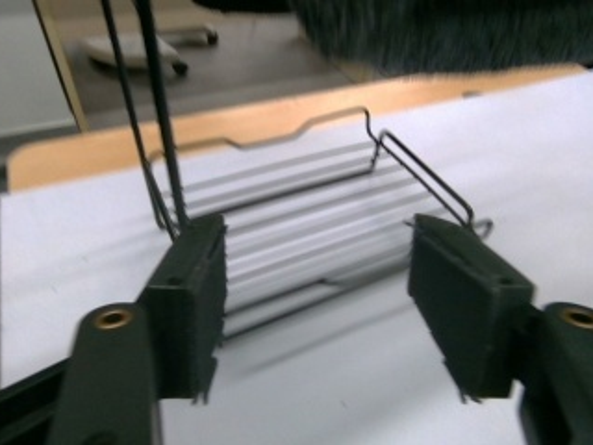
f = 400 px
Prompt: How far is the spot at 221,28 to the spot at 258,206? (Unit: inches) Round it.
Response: Straight line: 81 in.

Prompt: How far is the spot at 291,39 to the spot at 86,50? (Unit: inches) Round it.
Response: Straight line: 39 in.

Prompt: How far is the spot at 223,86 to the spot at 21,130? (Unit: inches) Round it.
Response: Straight line: 31 in.

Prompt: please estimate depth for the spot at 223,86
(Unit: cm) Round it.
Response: Approximately 170 cm.

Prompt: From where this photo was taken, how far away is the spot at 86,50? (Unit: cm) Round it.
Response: Maybe 168 cm.

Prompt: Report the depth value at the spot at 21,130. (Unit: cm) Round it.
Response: The camera is 122 cm from the spot at 21,130.

